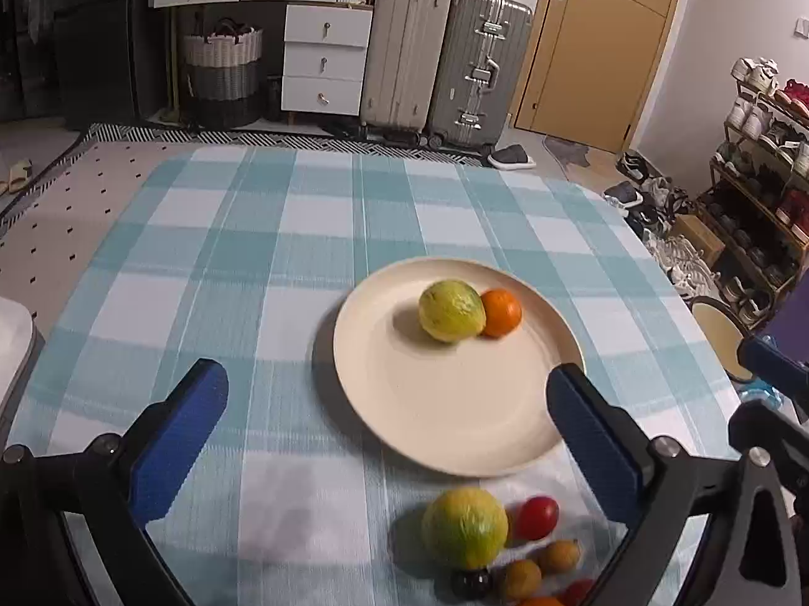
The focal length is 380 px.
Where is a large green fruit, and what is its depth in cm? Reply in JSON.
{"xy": [464, 529], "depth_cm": 15.4}
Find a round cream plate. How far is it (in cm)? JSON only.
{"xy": [464, 408], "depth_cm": 25.5}
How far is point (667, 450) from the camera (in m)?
0.061
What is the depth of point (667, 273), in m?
1.105
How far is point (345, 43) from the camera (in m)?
1.354
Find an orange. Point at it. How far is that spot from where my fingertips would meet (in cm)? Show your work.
Where the fingertips would meet: at (386, 352), depth ≈ 13.1 cm
Orange: at (502, 307), depth ≈ 29.6 cm
Ahead = object depth − fingertip depth = 29.6 − 13.1 = 16.5 cm
Right of the fingertips ≈ 9.2 cm
Down from the fingertips ≈ 1.0 cm
Distance = √(ahead² + right² + down²) = √(16.5² + 9.2² + 1.0²) = 18.9 cm
